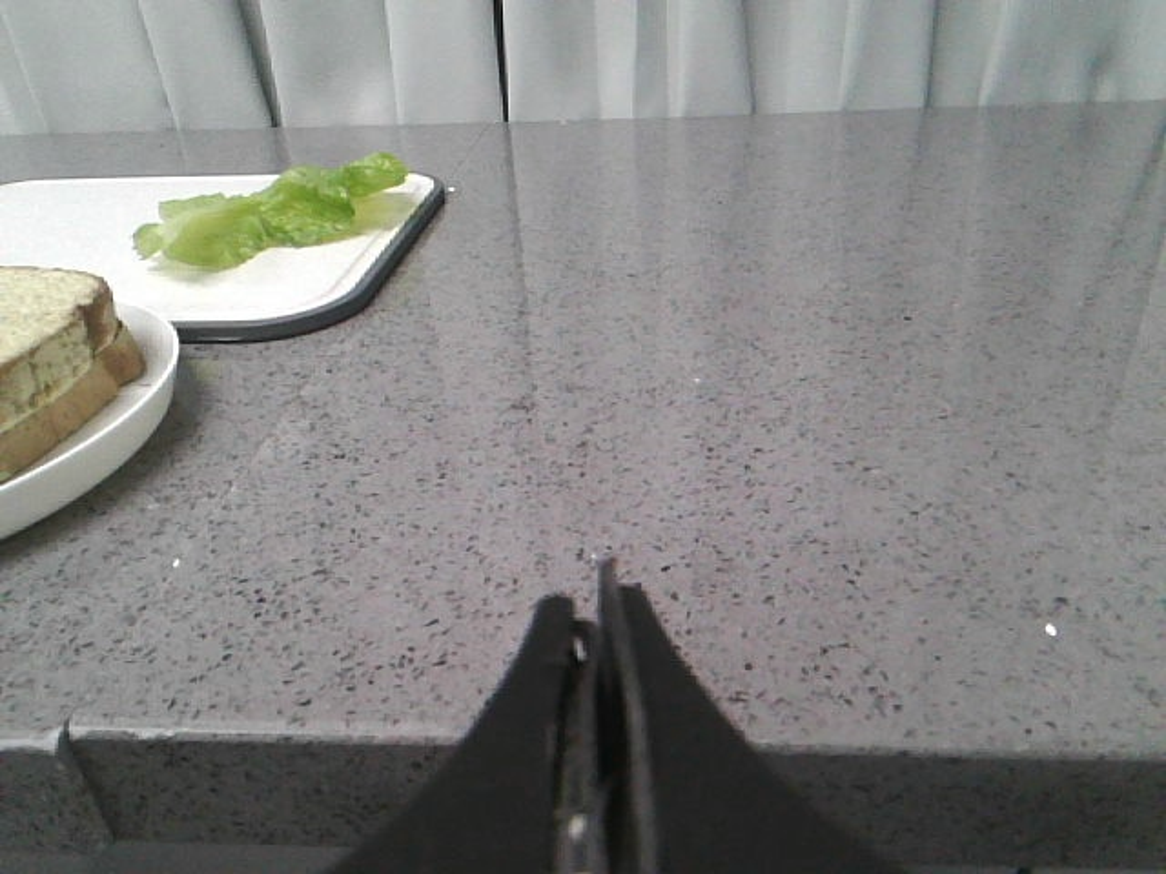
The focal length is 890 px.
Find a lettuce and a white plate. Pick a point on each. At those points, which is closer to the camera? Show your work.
Lettuce: pixel (305, 208), depth ≈ 46.8 cm
White plate: pixel (119, 428), depth ≈ 27.3 cm
Compare the depths: 27.3 < 46.8
Closer to the camera: white plate
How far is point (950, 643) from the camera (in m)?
0.210
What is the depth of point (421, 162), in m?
0.632
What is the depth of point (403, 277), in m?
0.435
